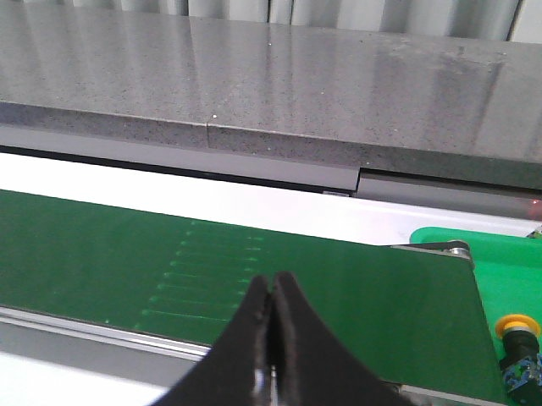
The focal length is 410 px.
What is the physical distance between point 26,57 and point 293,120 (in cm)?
54.5

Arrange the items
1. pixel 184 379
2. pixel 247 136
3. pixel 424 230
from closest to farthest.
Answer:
1. pixel 184 379
2. pixel 424 230
3. pixel 247 136

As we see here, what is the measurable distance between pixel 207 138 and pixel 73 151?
0.236m

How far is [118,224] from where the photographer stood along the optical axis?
17.30 inches

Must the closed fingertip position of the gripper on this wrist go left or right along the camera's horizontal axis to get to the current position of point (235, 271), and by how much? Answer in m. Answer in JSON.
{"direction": "left", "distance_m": 0.038}

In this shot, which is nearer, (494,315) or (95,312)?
(95,312)

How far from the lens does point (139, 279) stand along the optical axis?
1.248 ft

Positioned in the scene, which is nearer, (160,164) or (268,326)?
(268,326)

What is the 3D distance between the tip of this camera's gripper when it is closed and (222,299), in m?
0.257

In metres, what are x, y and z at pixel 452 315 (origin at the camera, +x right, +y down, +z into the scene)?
(0.151, 0.102, 0.354)

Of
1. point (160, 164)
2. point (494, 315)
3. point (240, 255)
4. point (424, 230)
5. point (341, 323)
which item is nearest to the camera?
point (341, 323)

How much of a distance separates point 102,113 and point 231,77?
0.754 ft

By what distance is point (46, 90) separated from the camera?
65.9 centimetres

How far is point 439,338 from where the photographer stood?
33.5 centimetres

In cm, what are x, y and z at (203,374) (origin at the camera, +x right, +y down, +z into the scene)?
(-1.2, 3.0, 7.0)

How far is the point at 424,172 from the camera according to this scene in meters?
0.552

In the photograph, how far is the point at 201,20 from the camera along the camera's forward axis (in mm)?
1021

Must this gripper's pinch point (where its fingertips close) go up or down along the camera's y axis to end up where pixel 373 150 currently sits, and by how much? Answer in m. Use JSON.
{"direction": "up", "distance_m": 0.090}

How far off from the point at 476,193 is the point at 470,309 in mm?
259

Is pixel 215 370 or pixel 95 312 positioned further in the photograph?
pixel 95 312

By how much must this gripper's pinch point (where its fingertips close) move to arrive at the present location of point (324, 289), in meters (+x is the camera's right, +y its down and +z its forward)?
(0.045, 0.054, 0.256)

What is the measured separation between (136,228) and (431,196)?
1.304 ft

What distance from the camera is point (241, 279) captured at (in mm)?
381

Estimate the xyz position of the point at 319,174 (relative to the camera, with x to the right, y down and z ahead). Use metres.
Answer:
(0.066, -0.028, 0.598)

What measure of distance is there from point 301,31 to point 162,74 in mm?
395

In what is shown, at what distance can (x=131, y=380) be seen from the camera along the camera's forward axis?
1.245 feet

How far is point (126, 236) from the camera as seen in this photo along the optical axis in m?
0.426
